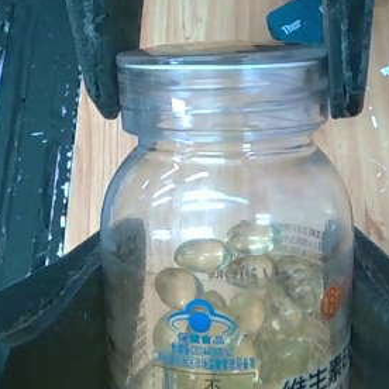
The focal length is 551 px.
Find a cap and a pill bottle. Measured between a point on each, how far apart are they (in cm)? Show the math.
Cap: at (221, 69), depth ≈ 8.5 cm
Pill bottle: at (230, 213), depth ≈ 8.8 cm
Gap in the image plane ≈ 2.3 cm
Depth gap = 8.8 - 8.5 = 0.3 cm
Straight-line distance = √(gap in the image plane² + depth gap²) = √(2.3² + 0.3²) = 2.3 cm
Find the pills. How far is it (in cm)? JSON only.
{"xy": [236, 282], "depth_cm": 8.9}
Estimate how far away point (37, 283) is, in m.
0.097
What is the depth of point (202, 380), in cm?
9.3
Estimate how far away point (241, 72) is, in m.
0.086
